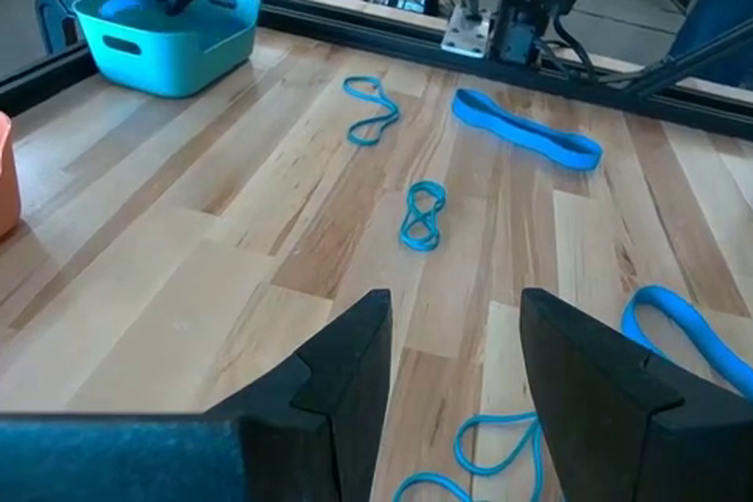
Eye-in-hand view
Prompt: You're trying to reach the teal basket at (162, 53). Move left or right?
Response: The teal basket lies to the gripper's left.

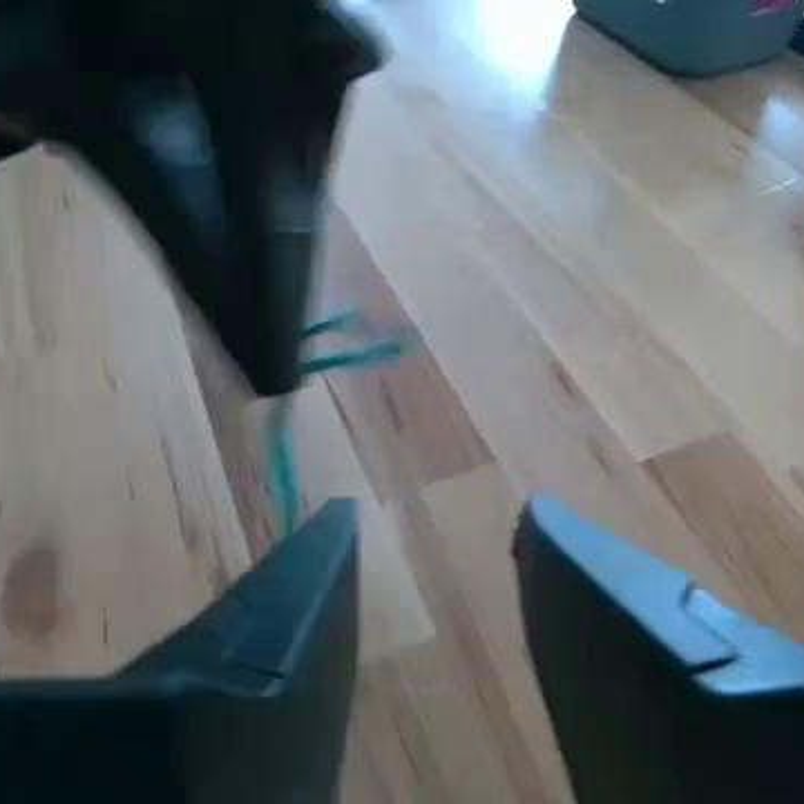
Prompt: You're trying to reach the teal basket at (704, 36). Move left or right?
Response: The teal basket lies to the gripper's right.

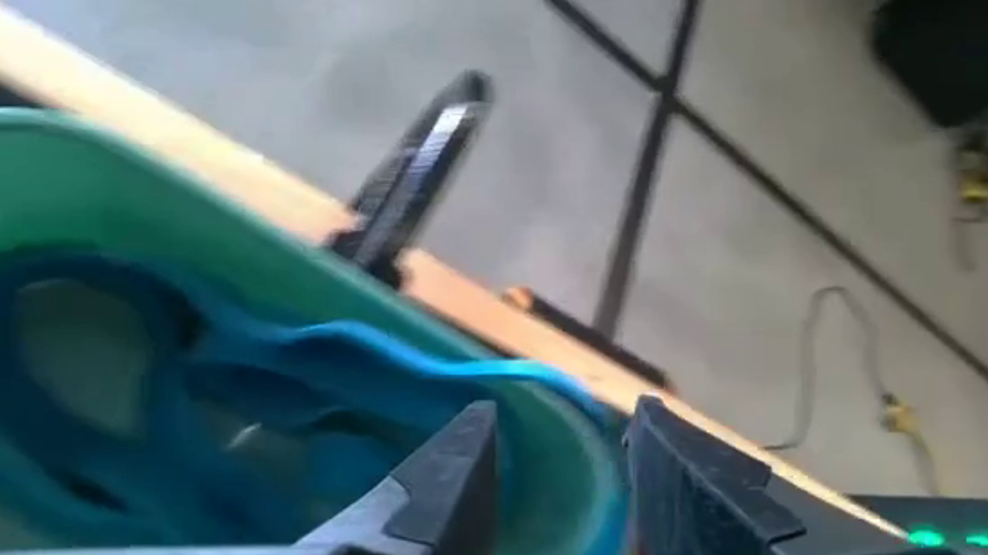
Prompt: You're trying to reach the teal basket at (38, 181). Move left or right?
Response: The teal basket lies to the gripper's left.

